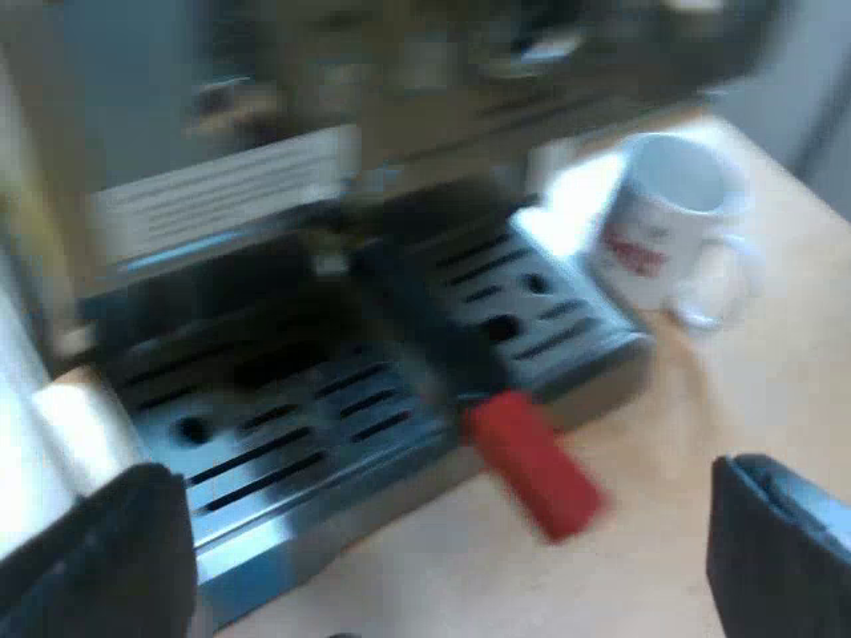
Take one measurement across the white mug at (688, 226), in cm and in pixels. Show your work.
Real span ≈ 11.2 cm
Opposite edges: (660, 309), (714, 152)
Apparent span = √((714 - 660)² + (309 - 152)²) = 166 px
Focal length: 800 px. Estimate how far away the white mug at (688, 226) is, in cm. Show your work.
Depth = focal length × real span / apparent span = 800 × 11.2 / 166 = 54.0 cm
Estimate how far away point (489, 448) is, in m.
0.249
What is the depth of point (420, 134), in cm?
24.6
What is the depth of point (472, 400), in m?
0.253
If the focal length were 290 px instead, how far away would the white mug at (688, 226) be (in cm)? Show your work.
Depth = focal length × real span / apparent span = 290 × 11.2 / 166 = 19.6 cm
